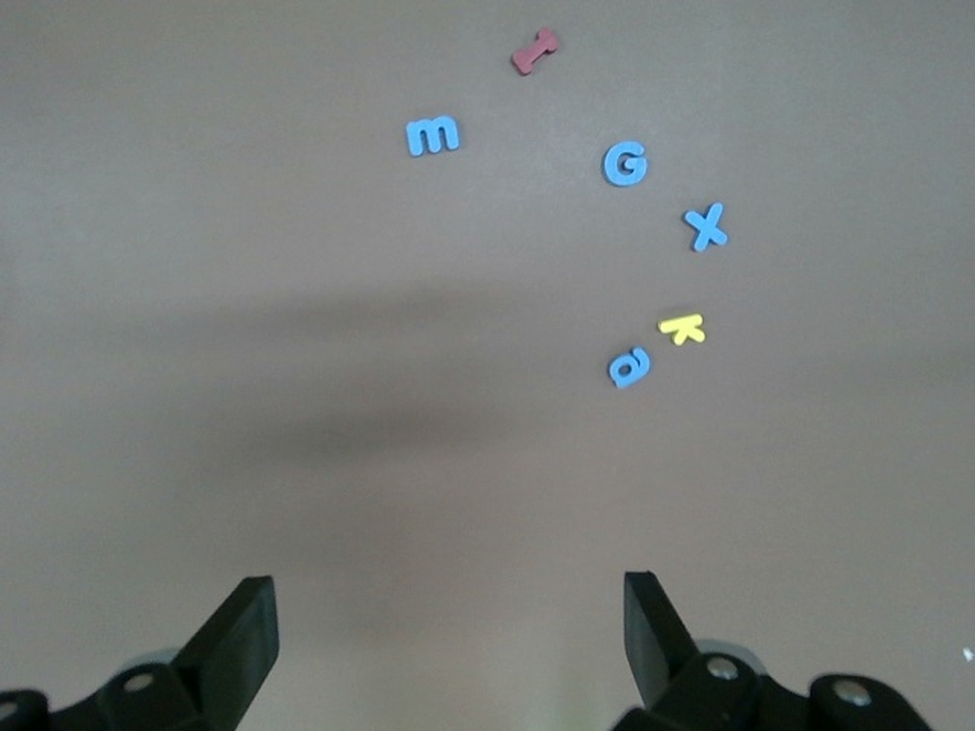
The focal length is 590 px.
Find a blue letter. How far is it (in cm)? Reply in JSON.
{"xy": [431, 128], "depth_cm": 43.3}
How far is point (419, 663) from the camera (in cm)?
55.3
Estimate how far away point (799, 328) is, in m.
0.474
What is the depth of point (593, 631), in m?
0.544
